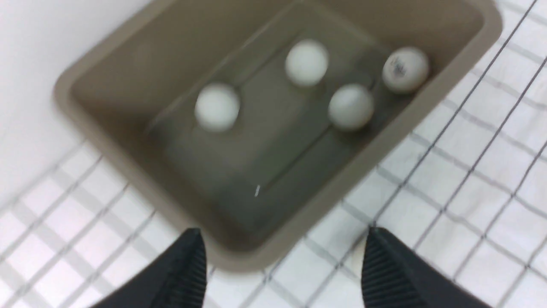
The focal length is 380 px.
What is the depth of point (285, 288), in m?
0.315
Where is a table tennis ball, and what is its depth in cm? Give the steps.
Pixel: (306, 63)
Edges: (288, 53), (325, 72)
Apparent size = √((325 - 288)² + (72 - 53)²) = 42 px
Actual size ≈ 3.9 cm
Distance from the camera = focal length · actual size / apparent size = 380 · 3.9 / 42 = 35.3 cm
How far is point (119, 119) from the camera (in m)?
0.329
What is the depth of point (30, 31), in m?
0.255
